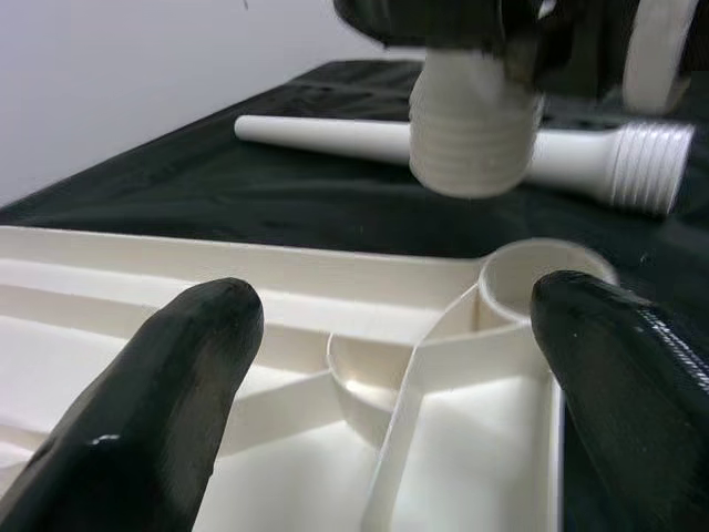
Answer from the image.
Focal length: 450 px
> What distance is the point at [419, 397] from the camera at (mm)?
Close to 197 millimetres.
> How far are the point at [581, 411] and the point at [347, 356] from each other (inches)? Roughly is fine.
roughly 6 inches
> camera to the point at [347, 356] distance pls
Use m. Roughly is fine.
0.22 metres.
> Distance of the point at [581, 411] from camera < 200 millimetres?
Yes.
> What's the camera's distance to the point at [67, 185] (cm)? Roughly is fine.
Maybe 48 centimetres.
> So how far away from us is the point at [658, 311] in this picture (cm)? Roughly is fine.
About 7 centimetres.
